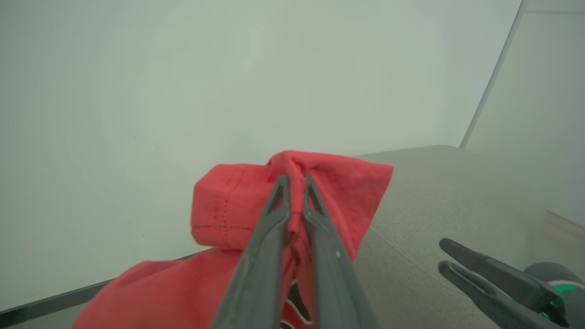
Let me know the depth of the surface at (x=52, y=261).
(A) 46.0 centimetres
(B) 25.9 centimetres
(C) 14.6 centimetres
-> (A) 46.0 centimetres
Say whether the surface at (x=231, y=55) is located less than 90 centimetres from the camera that shot this.
(A) No
(B) Yes
-> (B) Yes
The surface at (x=503, y=193) — depth?
(A) 149.4 centimetres
(B) 73.3 centimetres
(C) 36.0 centimetres
-> (B) 73.3 centimetres
depth from camera for the surface at (x=177, y=90)
(A) 87.3 centimetres
(B) 25.1 centimetres
(C) 46.8 centimetres
(D) 13.4 centimetres
-> (C) 46.8 centimetres
If I drew a straight line from the surface at (x=521, y=120) to the surface at (x=52, y=261), how long would it be?
(A) 172.6 centimetres
(B) 334.9 centimetres
-> (A) 172.6 centimetres
